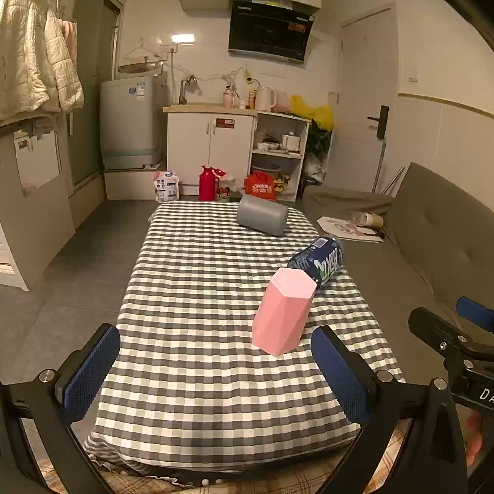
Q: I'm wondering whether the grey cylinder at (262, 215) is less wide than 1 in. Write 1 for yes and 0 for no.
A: 0
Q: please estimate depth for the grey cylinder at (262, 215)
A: Around 48.3 cm.
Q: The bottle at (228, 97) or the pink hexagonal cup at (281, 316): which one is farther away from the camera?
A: The bottle.
